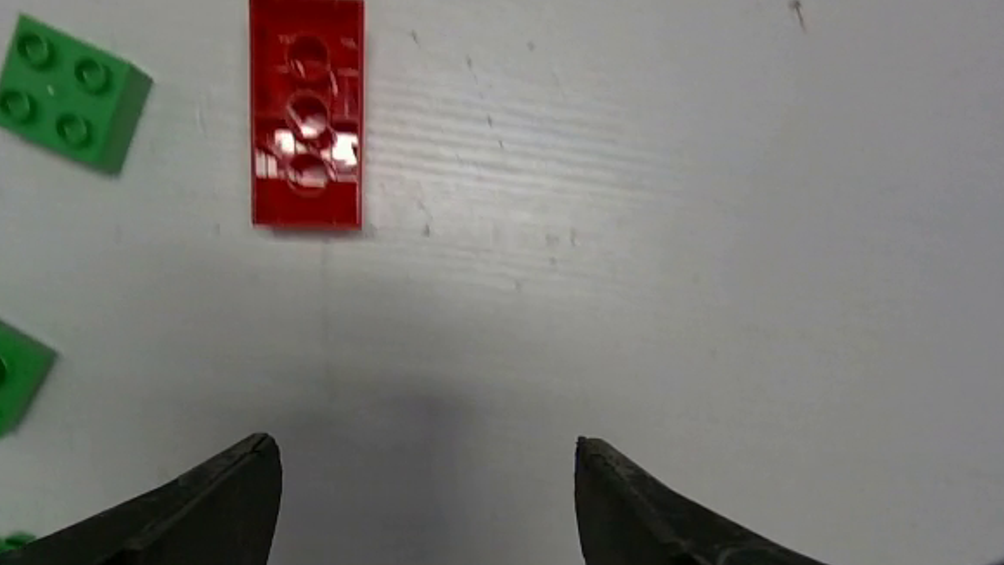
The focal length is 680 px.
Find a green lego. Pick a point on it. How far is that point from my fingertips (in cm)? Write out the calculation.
Where the fingertips would meet: at (424, 452), depth ≈ 14.9 cm
Green lego: at (68, 96), depth ≈ 19.1 cm
Forward = object depth − fingertip depth = 19.1 − 14.9 = 4.2 cm
Right of the fingertips ≈ -10.3 cm
Down from the fingertips ≈ -9.6 cm
Straight-line distance = √(forward² + right² + down²) = √(4.2² + (-10.3)² + (-9.6)²) = 14.7 cm
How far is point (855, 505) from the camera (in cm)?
25.5
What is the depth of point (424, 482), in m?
0.239
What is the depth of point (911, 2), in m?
0.224
